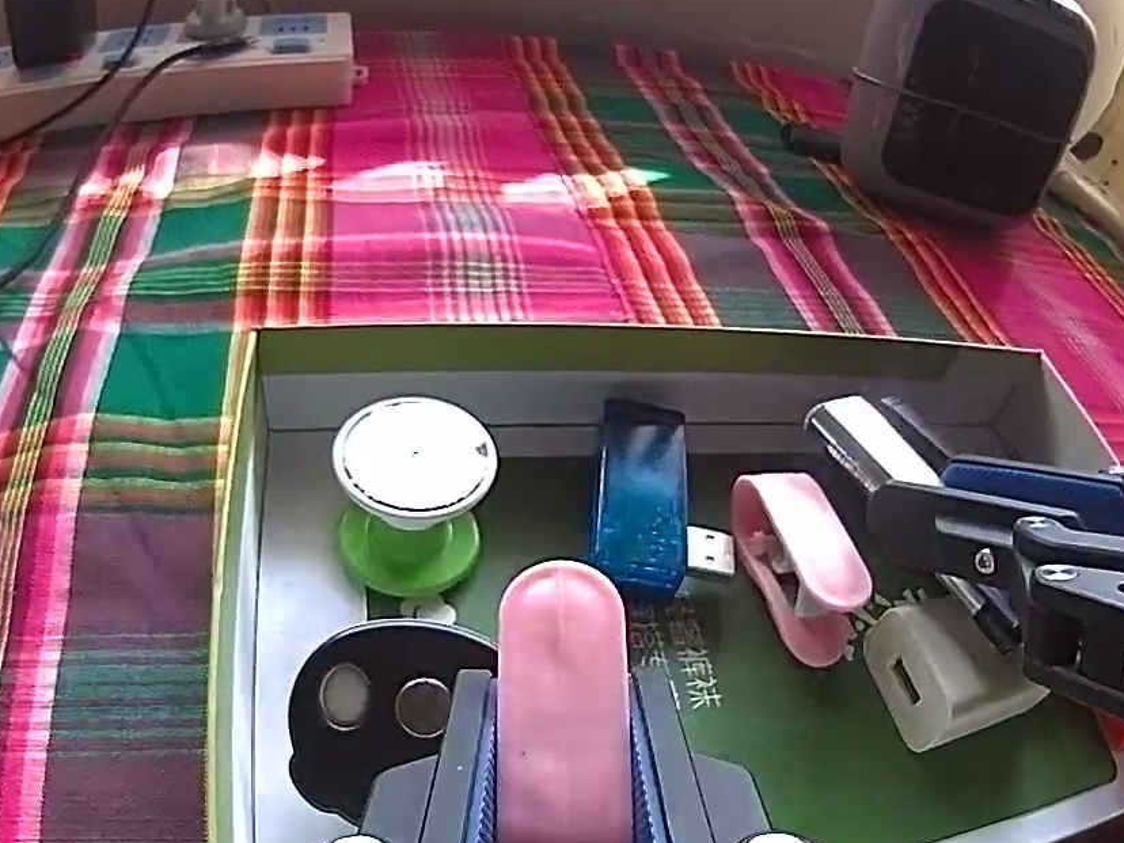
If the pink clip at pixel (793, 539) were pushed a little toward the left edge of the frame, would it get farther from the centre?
no
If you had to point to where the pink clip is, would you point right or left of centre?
right
